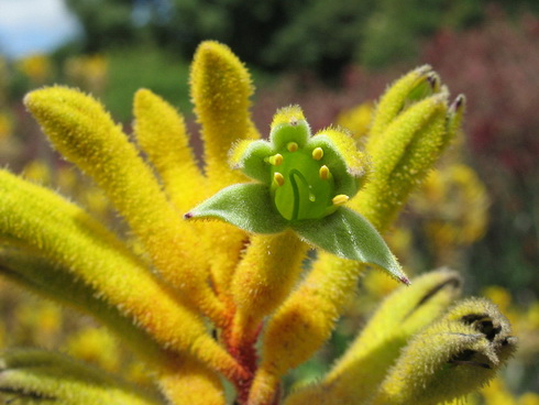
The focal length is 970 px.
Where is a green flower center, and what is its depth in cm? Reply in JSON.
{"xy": [301, 184], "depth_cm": 11.6}
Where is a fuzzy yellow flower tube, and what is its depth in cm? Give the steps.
Location: (219, 138)
Edges: (219, 43), (228, 303)
Size in the image = √((228 - 219)² + (303 - 43)²) = 260 px
Physical size ≈ 3.6 cm
Depth = focal length · physical size / size in the image = 970 · 3.6 / 260 = 13.4 cm
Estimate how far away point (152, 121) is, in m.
0.145
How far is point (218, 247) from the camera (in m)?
0.137
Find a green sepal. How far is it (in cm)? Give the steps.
Location: (351, 240)
Edges: (296, 222), (407, 278)
Size in the image = √((407 - 296)² + (278 - 222)²) = 124 px
Physical size ≈ 1.5 cm
Depth = focal length · physical size / size in the image = 970 · 1.5 / 124 = 11.7 cm
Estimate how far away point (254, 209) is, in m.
0.114
